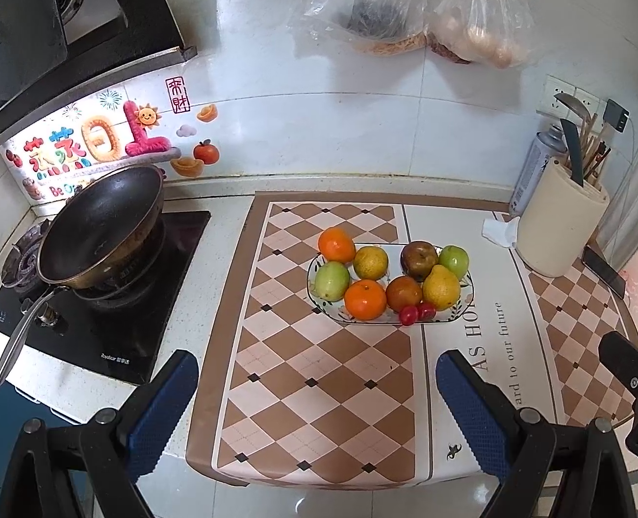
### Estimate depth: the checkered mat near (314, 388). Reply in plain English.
It's about 15.4 in away.

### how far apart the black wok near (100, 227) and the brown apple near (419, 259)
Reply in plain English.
About 25.4 in apart.

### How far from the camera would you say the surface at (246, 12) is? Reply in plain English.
It's 14.7 in away.

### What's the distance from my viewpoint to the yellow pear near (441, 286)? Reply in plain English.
The yellow pear near (441, 286) sits about 16.4 in away.

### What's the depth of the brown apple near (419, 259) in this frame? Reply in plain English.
I'd say 17.9 in.

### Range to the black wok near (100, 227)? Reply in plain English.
I'd say 20.8 in.

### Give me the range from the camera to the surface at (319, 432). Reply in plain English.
I'd say 13.8 in.

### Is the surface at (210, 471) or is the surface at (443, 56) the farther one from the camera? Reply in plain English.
I think the surface at (443, 56).

